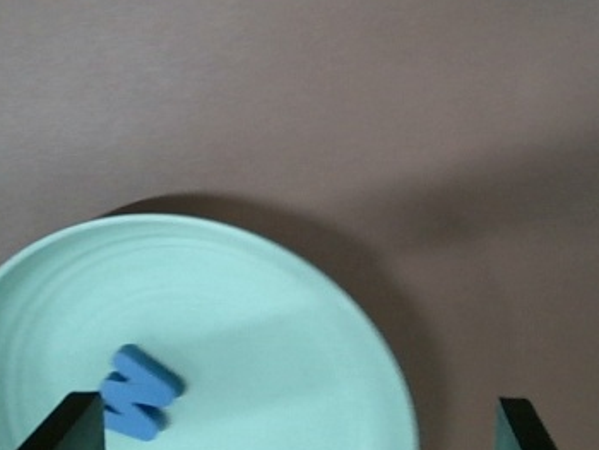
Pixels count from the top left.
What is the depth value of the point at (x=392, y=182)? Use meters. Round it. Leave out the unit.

0.27

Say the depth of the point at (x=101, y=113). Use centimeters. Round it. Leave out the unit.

27

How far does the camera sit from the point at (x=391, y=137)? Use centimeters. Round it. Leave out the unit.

26

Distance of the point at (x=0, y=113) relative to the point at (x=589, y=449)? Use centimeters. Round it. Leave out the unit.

29

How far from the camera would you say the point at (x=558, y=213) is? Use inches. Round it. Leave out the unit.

10

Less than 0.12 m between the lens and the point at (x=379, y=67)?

No

